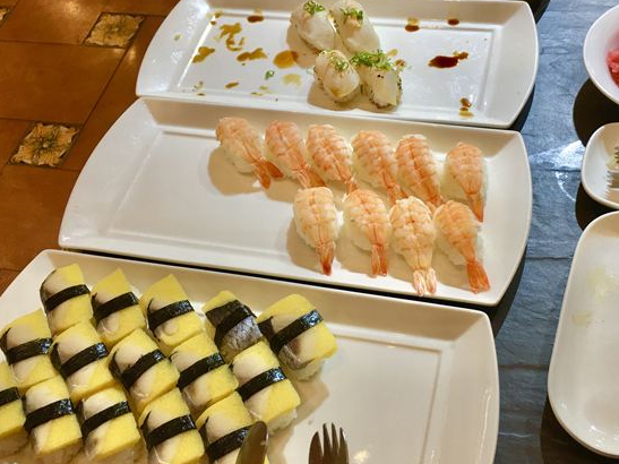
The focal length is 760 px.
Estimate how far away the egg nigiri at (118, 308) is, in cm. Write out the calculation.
Edge pixels: (99, 281), (129, 334)
Actual span ≈ 4.7 cm
Span in pixels = √((129 - 99)² + (334 - 281)²) = 61 px
Distance = focal length × actual span / span in pixels = 760 × 4.7 / 61 = 58.6 cm
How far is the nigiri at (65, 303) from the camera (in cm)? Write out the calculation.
Edge pixels: (56, 268), (75, 325)
Actual span ≈ 4.8 cm
Span in pixels = √((75 - 56)² + (325 - 268)²) = 60 px
Distance = focal length × actual span / span in pixels = 760 × 4.8 / 60 = 60.8 cm
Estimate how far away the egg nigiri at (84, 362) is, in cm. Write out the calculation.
Edge pixels: (67, 328), (98, 391)
Actual span ≈ 5.2 cm
Span in pixels = √((98 - 67)² + (391 - 328)²) = 70 px
Distance = focal length × actual span / span in pixels = 760 × 5.2 / 70 = 56.5 cm
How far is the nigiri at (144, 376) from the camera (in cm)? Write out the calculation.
Edge pixels: (121, 339), (160, 396)
Actual span ≈ 5.1 cm
Span in pixels = √((160 - 121)² + (396 - 339)²) = 69 px
Distance = focal length × actual span / span in pixels = 760 × 5.1 / 69 = 56.2 cm
